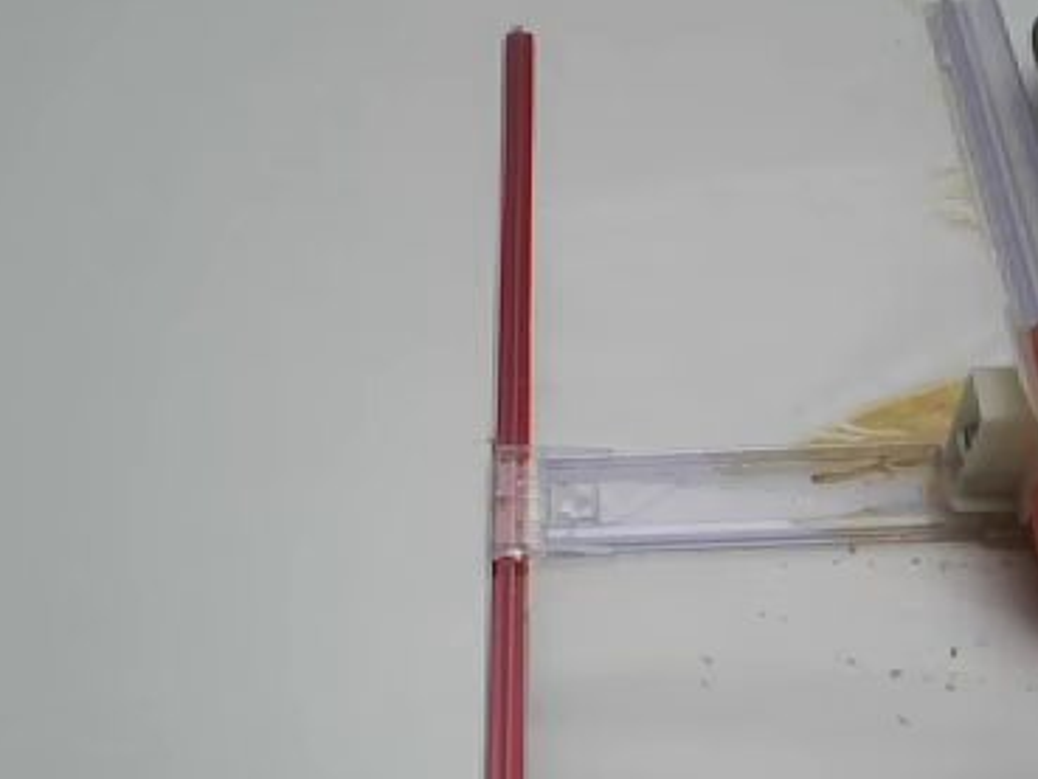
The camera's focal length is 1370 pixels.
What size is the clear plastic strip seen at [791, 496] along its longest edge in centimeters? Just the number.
13.3
